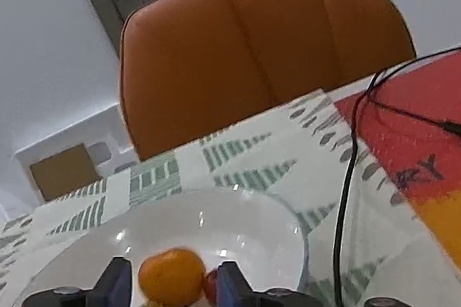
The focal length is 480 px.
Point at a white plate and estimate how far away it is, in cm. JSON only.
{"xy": [246, 228], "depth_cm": 30.8}
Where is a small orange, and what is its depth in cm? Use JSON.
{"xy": [171, 277], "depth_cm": 28.0}
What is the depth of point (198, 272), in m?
0.28
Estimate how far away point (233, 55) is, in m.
0.77
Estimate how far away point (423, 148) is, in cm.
34.4
